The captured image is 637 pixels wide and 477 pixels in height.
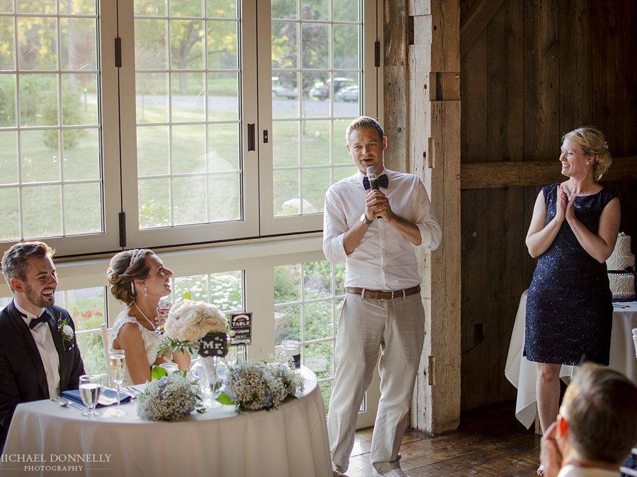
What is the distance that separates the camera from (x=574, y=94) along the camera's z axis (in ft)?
15.8

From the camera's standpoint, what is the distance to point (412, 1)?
13.2 ft

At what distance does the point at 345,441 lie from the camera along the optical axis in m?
3.43

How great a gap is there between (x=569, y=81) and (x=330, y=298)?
7.54 feet

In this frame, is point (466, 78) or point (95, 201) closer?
point (95, 201)

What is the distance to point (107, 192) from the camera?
11.4 feet

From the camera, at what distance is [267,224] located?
3.96 meters

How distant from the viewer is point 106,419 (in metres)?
2.26

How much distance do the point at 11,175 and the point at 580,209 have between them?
2780mm

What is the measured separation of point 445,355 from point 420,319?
852mm

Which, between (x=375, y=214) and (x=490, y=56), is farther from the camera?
(x=490, y=56)

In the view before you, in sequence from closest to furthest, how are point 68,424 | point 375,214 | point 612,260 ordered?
1. point 68,424
2. point 375,214
3. point 612,260

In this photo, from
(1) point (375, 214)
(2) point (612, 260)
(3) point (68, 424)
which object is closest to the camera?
(3) point (68, 424)

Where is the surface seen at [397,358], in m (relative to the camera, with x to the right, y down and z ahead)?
(0.39, 0.60, 3.40)

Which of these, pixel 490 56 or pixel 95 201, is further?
pixel 490 56

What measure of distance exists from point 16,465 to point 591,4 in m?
4.59

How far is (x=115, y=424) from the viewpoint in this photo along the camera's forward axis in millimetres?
2227

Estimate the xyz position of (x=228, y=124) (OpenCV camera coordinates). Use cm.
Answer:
(-50, -63, 378)

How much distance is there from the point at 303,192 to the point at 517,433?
1.98 meters

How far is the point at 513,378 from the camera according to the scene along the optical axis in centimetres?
413

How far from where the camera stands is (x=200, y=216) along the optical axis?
3762 millimetres

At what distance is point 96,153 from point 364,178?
4.49 feet

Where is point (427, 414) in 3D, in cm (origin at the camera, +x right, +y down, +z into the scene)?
(67, 108, 419)
